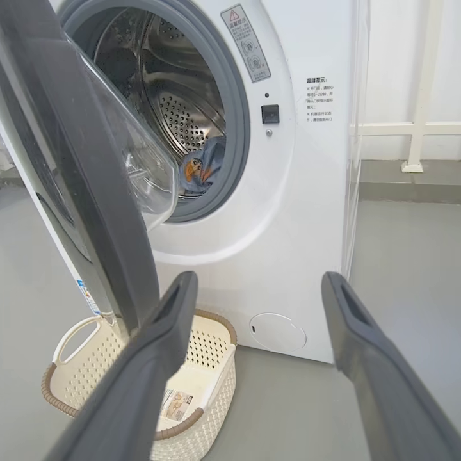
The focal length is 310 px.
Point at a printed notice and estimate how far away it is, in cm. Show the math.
Pixel: (319, 88)
Endpoints: (320, 77), (320, 121)
Size in the image = 121 - 77 = 44 px
Actual size ≈ 4.5 cm
Distance = focal length * actual size / size in the image = 310 * 4.5 / 44 = 31.7 cm
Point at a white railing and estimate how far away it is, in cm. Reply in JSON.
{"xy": [419, 129], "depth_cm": 100.4}
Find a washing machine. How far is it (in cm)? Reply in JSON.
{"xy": [234, 75], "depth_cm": 36.7}
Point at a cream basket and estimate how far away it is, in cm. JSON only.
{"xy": [182, 434], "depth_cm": 37.2}
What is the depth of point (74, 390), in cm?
50.9
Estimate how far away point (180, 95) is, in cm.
73.1
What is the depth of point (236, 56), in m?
0.35
